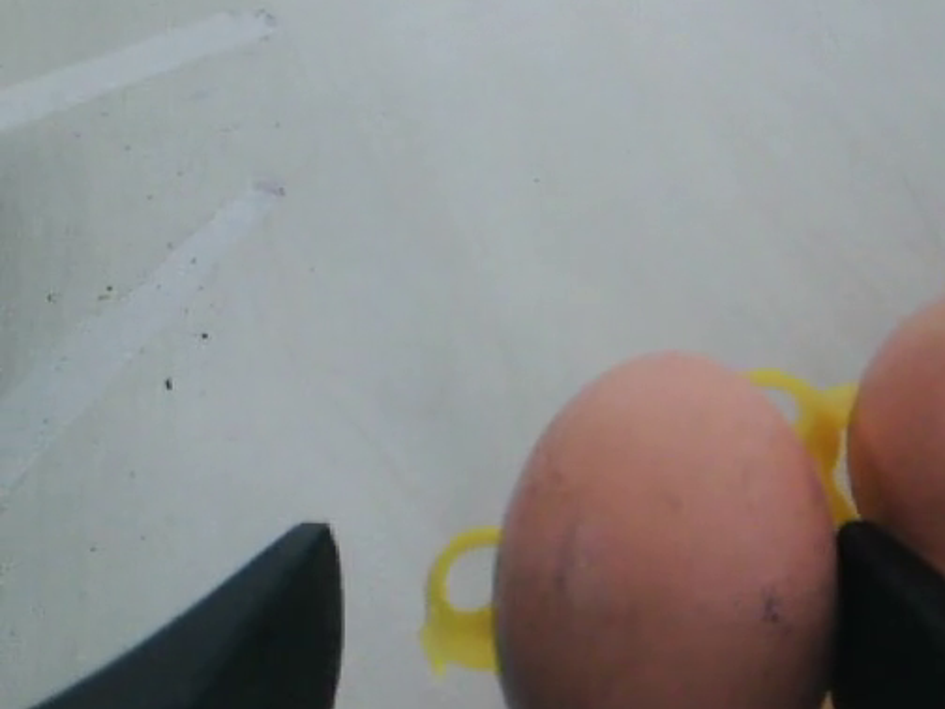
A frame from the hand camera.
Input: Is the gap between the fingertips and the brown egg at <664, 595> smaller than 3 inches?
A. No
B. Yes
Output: B
